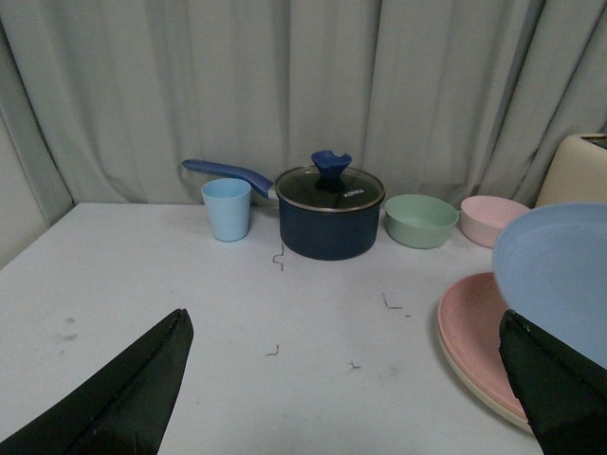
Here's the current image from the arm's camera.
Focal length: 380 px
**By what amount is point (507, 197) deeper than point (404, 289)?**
18.8 cm

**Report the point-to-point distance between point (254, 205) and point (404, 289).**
35.0 cm

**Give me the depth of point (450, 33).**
54.5 cm

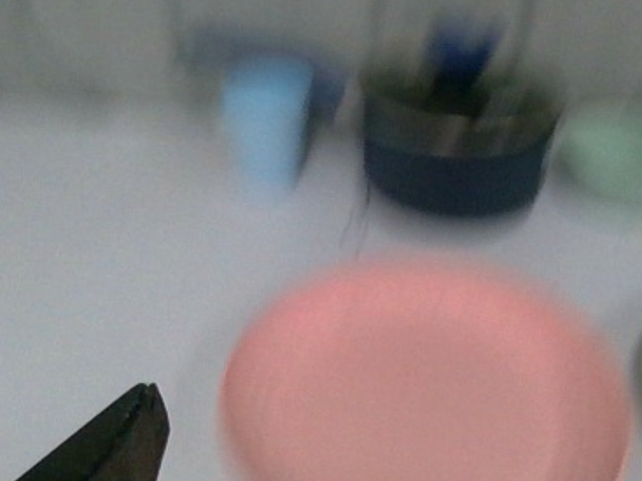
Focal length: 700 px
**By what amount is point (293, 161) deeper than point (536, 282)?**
13.3 cm

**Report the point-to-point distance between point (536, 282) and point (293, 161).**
24.1 cm

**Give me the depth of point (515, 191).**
55.5 cm

